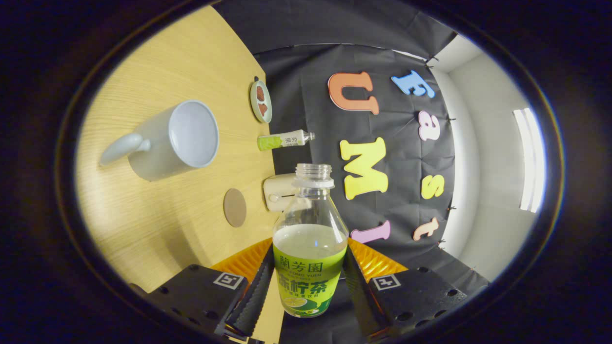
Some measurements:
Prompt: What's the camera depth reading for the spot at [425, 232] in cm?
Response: 84.7 centimeters

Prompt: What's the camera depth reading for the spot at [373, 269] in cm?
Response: 7.1 centimeters

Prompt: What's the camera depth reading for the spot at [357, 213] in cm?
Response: 81.5 centimeters

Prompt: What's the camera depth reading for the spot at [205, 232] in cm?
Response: 20.3 centimeters

